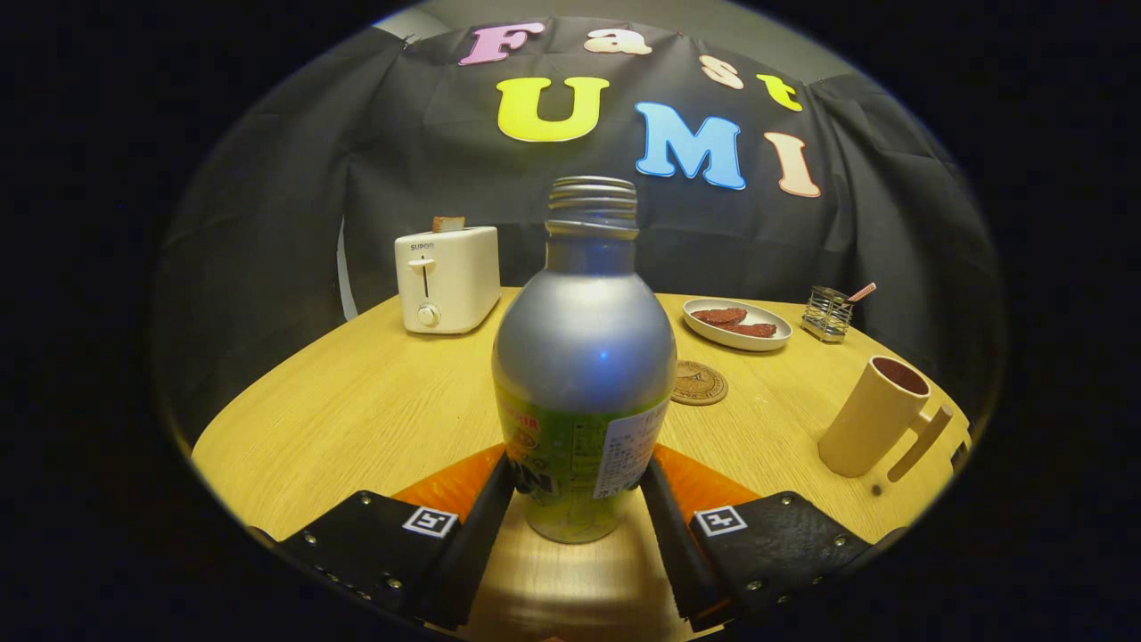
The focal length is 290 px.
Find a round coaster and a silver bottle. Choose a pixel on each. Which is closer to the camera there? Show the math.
Round coaster: pixel (699, 386), depth ~ 29.9 cm
Silver bottle: pixel (584, 355), depth ~ 7.7 cm
Comparison: 7.7 < 29.9
Answer: silver bottle
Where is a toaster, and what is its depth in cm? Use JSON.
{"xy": [446, 259], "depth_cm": 33.4}
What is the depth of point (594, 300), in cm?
8.1
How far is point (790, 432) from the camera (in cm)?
22.2
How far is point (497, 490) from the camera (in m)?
0.101
